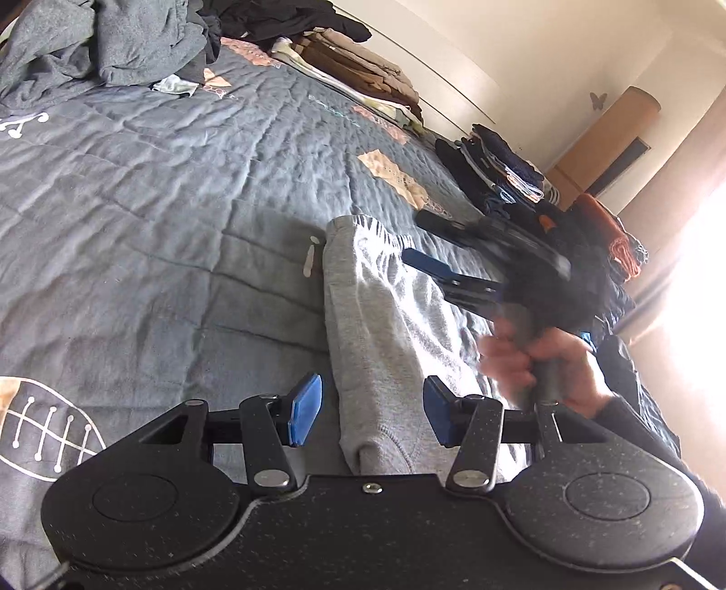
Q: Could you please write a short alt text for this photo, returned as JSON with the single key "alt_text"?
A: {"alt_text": "View from a gripper-mounted camera of a bed with clothes on it, as a person's hand holds another black gripper with blue tips."}
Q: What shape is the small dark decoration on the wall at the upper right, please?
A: A butterfly shape
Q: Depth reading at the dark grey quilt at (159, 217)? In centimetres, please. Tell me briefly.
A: 25 centimeters, roughly.
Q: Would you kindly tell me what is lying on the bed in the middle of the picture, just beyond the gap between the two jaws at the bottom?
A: It is a folded light grey garment with an elasticated edge.
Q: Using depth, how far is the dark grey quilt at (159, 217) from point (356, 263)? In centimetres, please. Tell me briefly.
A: About 19 centimeters, straight-line.
